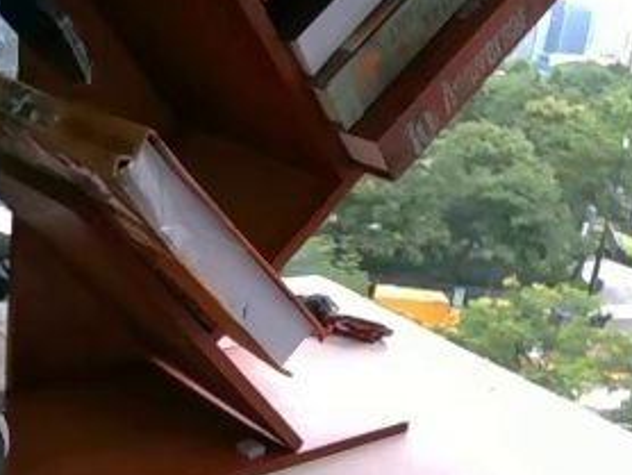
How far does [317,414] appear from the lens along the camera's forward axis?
634mm

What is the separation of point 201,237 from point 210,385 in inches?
8.22

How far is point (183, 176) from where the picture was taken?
0.374 metres

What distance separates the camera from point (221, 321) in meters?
0.445

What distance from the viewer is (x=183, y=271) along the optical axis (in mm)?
410

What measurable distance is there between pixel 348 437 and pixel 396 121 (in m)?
0.224

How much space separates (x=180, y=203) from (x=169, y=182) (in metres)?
0.013

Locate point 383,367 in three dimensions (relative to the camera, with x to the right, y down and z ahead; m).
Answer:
(0.056, 0.110, 0.758)

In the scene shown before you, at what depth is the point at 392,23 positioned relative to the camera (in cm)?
49.1

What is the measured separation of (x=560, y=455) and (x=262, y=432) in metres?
0.217

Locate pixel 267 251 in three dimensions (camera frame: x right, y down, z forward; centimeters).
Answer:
(-3.1, 0.9, 56.9)

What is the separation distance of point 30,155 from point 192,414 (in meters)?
0.254

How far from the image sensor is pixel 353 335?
2.688 feet

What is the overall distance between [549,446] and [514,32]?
302mm

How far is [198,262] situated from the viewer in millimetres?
402

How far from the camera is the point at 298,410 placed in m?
0.631

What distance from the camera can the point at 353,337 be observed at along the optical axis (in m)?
0.819

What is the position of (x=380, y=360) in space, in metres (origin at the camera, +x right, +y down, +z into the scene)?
(0.055, 0.106, 0.769)
